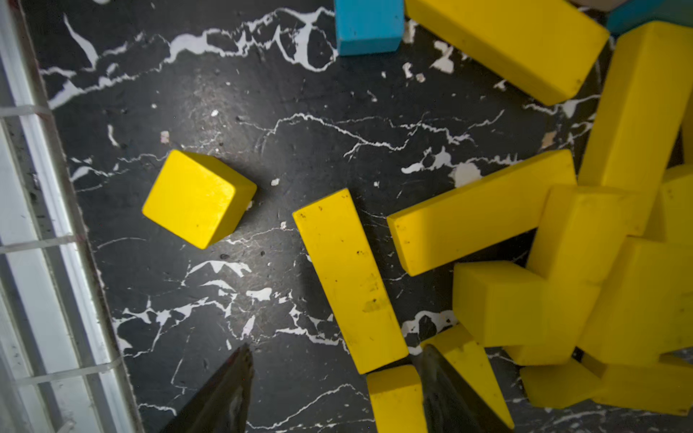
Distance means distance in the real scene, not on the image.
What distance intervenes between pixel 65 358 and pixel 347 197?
0.19 meters

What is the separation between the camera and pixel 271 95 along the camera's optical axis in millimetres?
122

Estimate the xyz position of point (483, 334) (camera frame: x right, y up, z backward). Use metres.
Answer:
(0.070, -0.051, -0.115)

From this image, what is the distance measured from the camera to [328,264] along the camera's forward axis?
4.84 inches

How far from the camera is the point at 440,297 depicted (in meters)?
0.14

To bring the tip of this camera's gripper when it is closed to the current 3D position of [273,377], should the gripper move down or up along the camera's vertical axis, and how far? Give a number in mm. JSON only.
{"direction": "down", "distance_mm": 39}

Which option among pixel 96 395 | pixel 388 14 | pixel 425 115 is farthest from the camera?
pixel 96 395

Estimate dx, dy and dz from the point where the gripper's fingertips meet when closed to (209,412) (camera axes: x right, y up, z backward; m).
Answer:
(-0.032, 0.006, 0.035)

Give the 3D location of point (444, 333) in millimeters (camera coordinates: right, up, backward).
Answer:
(64, -62, -143)

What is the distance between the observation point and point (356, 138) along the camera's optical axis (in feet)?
0.41

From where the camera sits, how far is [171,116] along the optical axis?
0.404ft

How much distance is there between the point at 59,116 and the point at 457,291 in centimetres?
22.5

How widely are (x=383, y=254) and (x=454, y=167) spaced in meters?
0.06

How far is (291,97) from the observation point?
0.12 metres

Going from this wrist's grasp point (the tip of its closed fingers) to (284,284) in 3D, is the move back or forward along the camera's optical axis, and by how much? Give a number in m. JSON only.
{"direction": "forward", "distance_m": 0.043}

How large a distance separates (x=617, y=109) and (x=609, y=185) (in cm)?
3.4

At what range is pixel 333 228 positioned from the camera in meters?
0.12

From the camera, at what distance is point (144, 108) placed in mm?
122

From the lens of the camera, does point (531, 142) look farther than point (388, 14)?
Yes

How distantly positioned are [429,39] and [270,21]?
0.08 meters

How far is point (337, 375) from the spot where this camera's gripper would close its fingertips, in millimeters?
65

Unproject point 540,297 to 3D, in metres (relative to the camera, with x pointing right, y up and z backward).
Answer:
(0.094, -0.033, -0.111)

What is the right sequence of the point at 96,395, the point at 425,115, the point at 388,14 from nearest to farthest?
the point at 388,14 → the point at 425,115 → the point at 96,395

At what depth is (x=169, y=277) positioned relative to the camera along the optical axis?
136mm

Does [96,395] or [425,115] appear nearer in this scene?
[425,115]

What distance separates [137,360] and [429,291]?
6.94 inches
